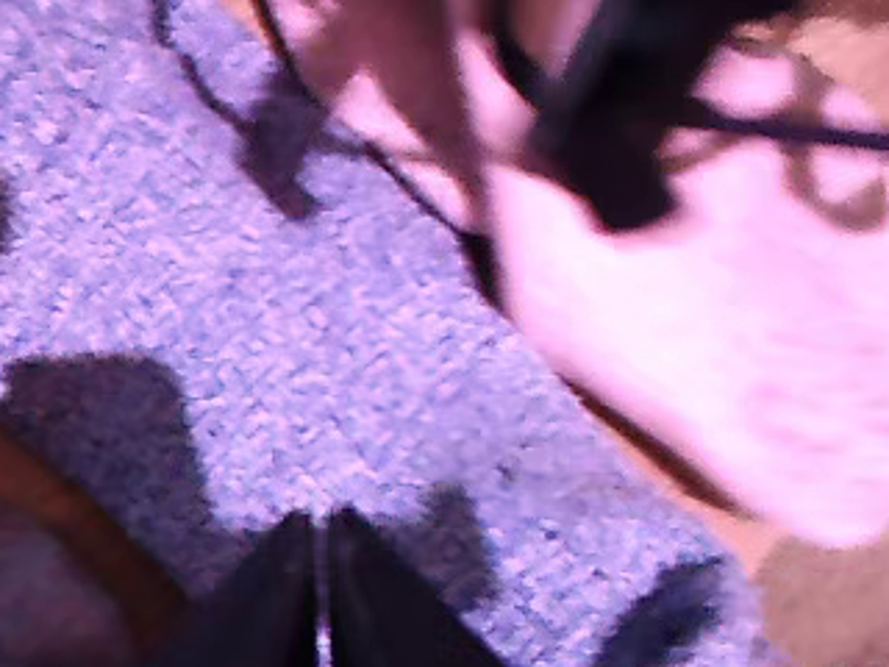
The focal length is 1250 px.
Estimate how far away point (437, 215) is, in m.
0.268
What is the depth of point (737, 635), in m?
0.205
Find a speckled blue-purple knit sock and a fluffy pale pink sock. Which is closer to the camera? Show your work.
Speckled blue-purple knit sock: at (9, 151), depth ≈ 22.8 cm
Fluffy pale pink sock: at (798, 329), depth ≈ 27.1 cm
Compare the depths: 22.8 < 27.1
Answer: speckled blue-purple knit sock
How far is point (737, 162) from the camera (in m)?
0.265
